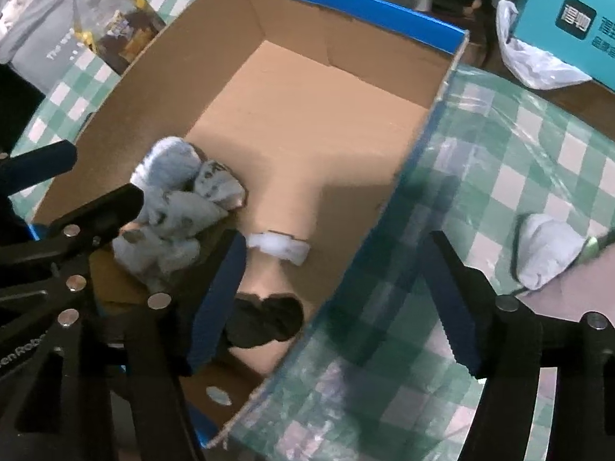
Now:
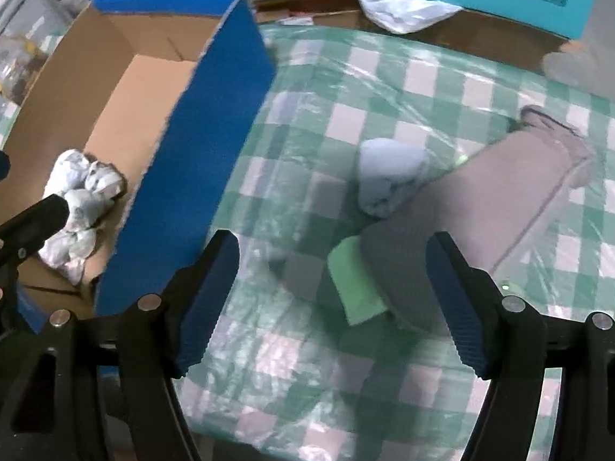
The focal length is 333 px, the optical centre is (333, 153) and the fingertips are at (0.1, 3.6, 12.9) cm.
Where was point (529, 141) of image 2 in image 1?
out of view
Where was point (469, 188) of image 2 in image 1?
[609, 277]
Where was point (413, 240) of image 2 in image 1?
[561, 315]
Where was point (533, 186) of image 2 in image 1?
out of view
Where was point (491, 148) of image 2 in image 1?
out of view
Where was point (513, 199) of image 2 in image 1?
out of view
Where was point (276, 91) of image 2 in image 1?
[443, 134]
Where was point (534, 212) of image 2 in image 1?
out of view
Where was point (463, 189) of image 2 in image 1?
[604, 277]
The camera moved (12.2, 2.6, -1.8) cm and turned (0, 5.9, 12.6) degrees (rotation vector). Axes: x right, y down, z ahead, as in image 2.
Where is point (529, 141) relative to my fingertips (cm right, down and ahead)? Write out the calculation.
Same point in image 1: out of view, so can't triangulate
Depth: about 22.9 cm
Right of the camera: about 15.5 cm
Down from the camera: about -1.0 cm
Offset = (right, down, depth) - fingertips = (15.5, -1.0, 22.9) - (0.1, 3.6, 12.9) = (15.4, -4.6, 10.0) cm
Would the fingertips close on that exact spot? no
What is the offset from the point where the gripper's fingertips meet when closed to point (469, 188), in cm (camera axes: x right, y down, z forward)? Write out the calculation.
Same point in image 1: (609, 277)
Lens distortion: too large to triangulate
Depth: about 22.6 cm
Right of the camera: about 9.9 cm
Down from the camera: about 2.5 cm
Offset = (right, down, depth) - fingertips = (9.9, 2.5, 22.6) - (0.1, 3.6, 12.9) = (9.8, -1.1, 9.7) cm
Would the fingertips close on that exact spot? no
